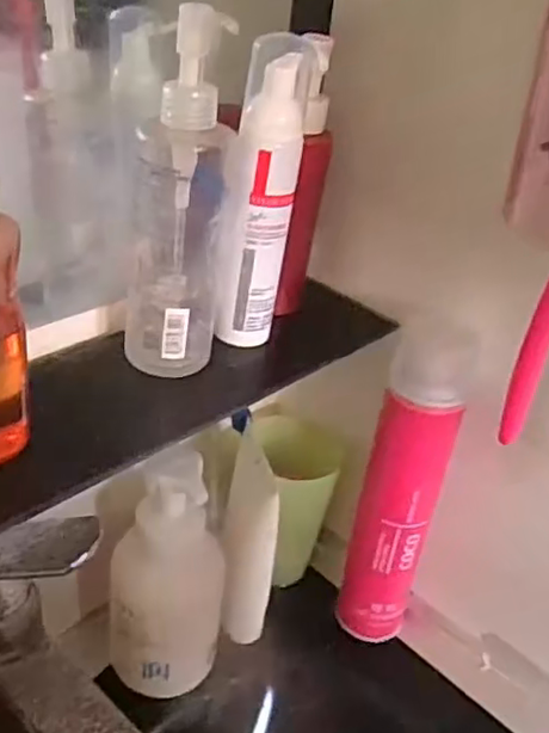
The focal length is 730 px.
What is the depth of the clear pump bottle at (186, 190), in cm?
38.5
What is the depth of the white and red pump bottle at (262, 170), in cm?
41.4
